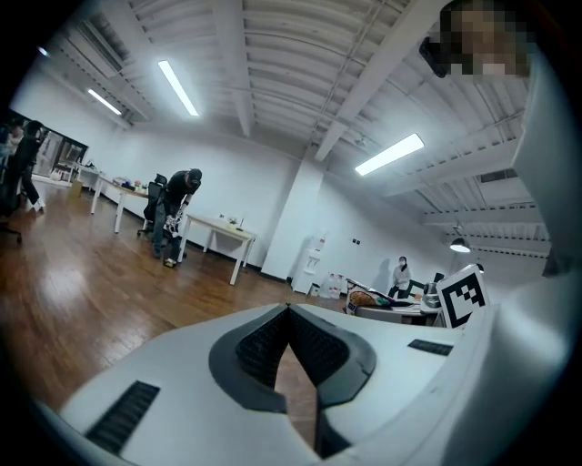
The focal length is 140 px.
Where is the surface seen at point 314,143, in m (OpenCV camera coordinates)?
(0.471, -1.950, 2.703)

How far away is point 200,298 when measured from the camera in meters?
1.269

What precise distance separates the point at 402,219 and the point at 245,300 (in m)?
4.157

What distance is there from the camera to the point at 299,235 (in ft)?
9.140

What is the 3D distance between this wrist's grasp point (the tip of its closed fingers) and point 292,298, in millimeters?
2288

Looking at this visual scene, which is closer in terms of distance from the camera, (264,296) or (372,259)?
(264,296)

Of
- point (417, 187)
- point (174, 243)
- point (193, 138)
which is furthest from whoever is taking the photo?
point (193, 138)

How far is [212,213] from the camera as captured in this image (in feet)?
8.870

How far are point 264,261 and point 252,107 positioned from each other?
9.968 ft

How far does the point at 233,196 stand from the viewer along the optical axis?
274.0 centimetres

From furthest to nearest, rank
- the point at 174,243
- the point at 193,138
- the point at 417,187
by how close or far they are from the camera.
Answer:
the point at 193,138
the point at 417,187
the point at 174,243

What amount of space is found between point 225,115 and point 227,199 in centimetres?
204.6

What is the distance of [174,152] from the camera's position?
2519 mm

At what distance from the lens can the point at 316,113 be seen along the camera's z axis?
1.881 meters

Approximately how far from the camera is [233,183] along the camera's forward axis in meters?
2.726

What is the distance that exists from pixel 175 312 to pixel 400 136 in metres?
3.527

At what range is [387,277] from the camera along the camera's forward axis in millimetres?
3248

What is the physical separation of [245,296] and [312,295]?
1.384 meters

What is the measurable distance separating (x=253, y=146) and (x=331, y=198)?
2081mm

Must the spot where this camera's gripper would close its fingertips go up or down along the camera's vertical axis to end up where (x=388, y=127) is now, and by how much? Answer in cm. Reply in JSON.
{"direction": "up", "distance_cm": 163.9}

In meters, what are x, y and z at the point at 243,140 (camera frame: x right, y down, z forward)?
(-1.099, -2.068, 2.685)

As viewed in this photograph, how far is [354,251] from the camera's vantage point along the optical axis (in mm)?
3110

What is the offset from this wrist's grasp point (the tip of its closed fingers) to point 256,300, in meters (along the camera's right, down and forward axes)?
(-0.478, 0.846, 1.597)

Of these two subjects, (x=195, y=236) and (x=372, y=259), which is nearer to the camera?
(x=195, y=236)

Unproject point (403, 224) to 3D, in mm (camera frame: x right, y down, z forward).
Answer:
(3072, -240, 3265)

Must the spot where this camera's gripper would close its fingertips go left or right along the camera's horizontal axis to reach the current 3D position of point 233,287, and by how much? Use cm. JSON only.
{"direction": "left", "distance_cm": 84.4}
